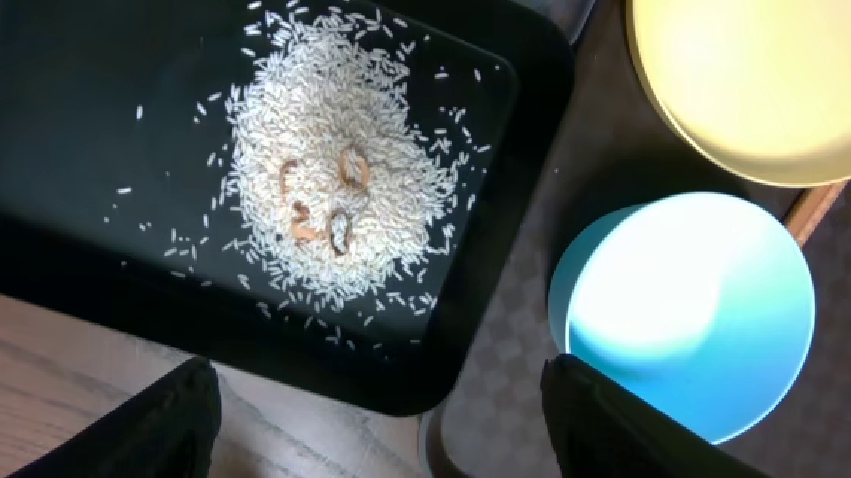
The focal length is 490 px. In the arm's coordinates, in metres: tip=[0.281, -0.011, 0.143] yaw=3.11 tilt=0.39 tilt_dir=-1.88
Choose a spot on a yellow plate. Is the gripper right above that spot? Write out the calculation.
Yellow plate: at (739, 14)
Where the gripper would land: (343, 255)
Offset right in the picture: about 0.203 m
Offset up in the picture: about 0.123 m
Picture right, in the arm's axes = (cos(yaw), sin(yaw)) = (cos(3.11), sin(3.11)) = (-1.000, 0.032)
Picture up, in the arm's axes = (-sin(yaw), cos(yaw)) = (-0.032, -1.000)
Move = offset right * picture right + offset up * picture up = 0.203 * (-1.000, 0.032) + 0.123 * (-0.032, -1.000) = (-0.207, -0.117) m
Goal = tip + move = (0.281, -0.011) + (-0.207, -0.117) = (0.074, -0.128) m
Distance to move = sqrt((-0.207)^2 + (-0.117)^2) = 0.238 m
Lined up (within 0.02 m)? 0.238 >= 0.02, so no
